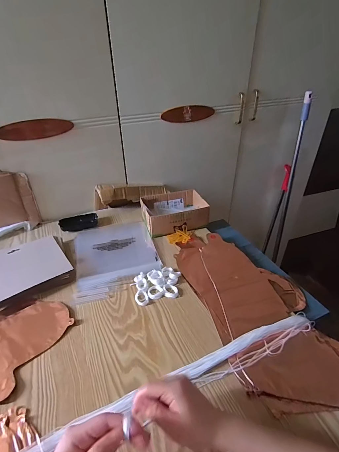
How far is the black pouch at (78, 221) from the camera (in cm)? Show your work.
Opposite edges: (59, 226), (98, 218)
Physical span ≈ 12.0 cm
Span in the image = sqrt((98 - 59)^2 + (226 - 218)^2) = 40 px
Focal length ≈ 250 px
Distance = focal length * physical span / span in the image = 250 * 12.0 / 40 = 75.0 cm
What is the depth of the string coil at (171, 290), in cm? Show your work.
Opposite edges: (163, 291), (178, 291)
Physical span ≈ 3.4 cm
Span in the image = 178 - 163 = 15 px
Distance = focal length * physical span / span in the image = 250 * 3.4 / 15 = 56.7 cm
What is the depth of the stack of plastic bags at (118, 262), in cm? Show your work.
Opposite edges: (76, 263), (162, 264)
Physical span ≈ 23.1 cm
Span in the image = sqrt((162 - 76)^2 + (264 - 263)^2) = 86 px
Distance = focal length * physical span / span in the image = 250 * 23.1 / 86 = 67.2 cm
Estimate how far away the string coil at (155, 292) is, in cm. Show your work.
Opposite edges: (147, 292), (163, 292)
Physical span ≈ 3.6 cm
Span in the image = 163 - 147 = 16 px
Distance = focal length * physical span / span in the image = 250 * 3.6 / 16 = 56.2 cm
